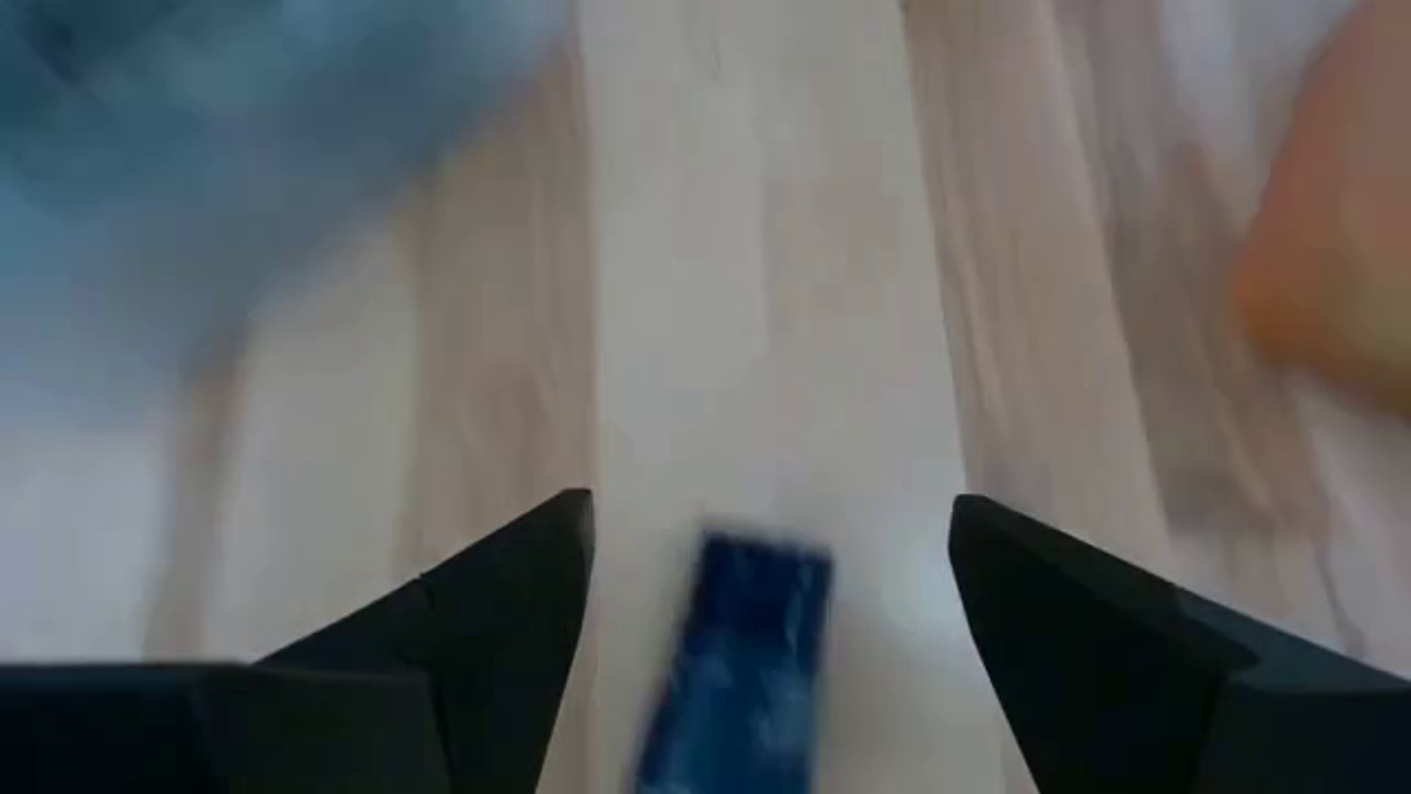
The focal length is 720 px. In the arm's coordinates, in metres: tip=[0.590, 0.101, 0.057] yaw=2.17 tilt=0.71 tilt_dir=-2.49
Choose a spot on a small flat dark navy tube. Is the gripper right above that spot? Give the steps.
Small flat dark navy tube: pixel (750, 640)
Spot straight below the gripper: (766, 555)
Error right in the picture ≈ -0.004 m
Error up in the picture ≈ -0.017 m
Picture right, in the arm's axes = (cos(yaw), sin(yaw)) = (cos(2.17), sin(2.17)) = (-0.564, 0.826)
Picture up, in the arm's axes = (-sin(yaw), cos(yaw)) = (-0.826, -0.564)
Move = error right * picture right + error up * picture up = -0.004 * (-0.564, 0.826) + (-0.017) * (-0.826, -0.564) = (0.016, 0.006) m
New position = tip + move = (0.590, 0.101) + (0.016, 0.006) = (0.606, 0.107) m
Length of the move = sqrt(0.016^2 + 0.006^2) = 0.017 m
Lined up (within 0.02 m)? 0.017 < 0.02, so yes
